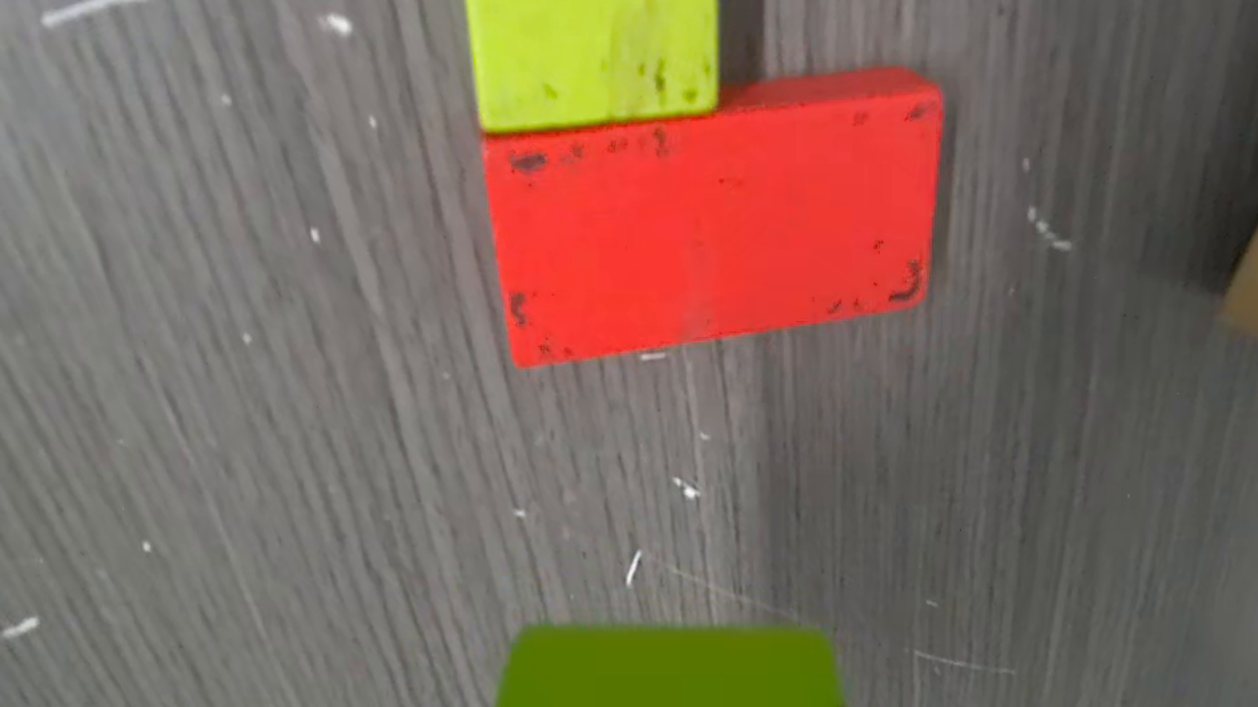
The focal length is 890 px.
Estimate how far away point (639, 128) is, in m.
0.11
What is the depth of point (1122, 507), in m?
0.18
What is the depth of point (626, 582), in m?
0.16
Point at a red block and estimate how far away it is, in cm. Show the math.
Position in the image: (755, 219)
Opposite edges: (496, 249), (936, 180)
Span in the image = √((936 − 496)² + (249 − 180)²) = 445 px
True span ≈ 6.0 cm
Distance from the camera = focal length × true span ÷ span in the image = 890 × 6.0 ÷ 445 = 12.0 cm
